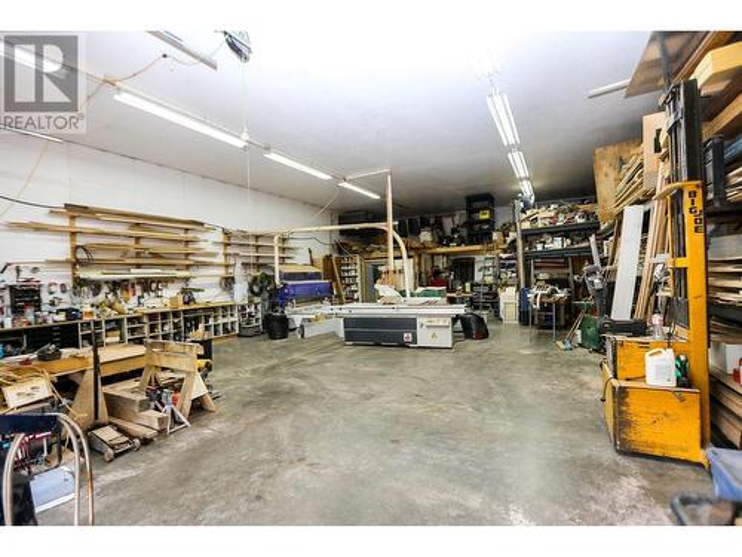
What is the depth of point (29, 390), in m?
2.441
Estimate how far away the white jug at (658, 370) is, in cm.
226.4
